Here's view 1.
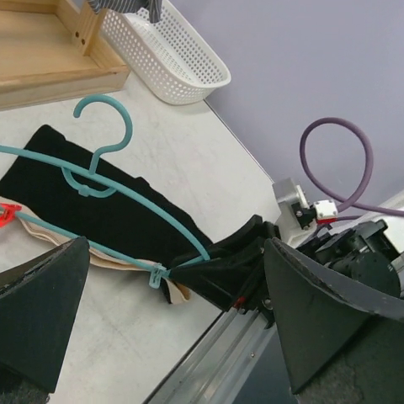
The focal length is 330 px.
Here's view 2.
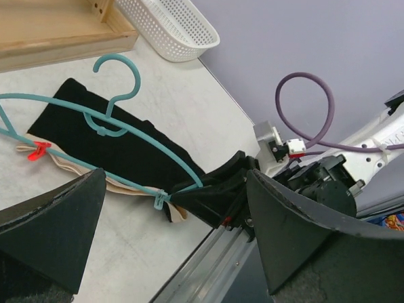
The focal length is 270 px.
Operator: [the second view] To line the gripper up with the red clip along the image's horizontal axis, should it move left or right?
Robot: Left
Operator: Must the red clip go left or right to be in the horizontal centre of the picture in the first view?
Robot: Right
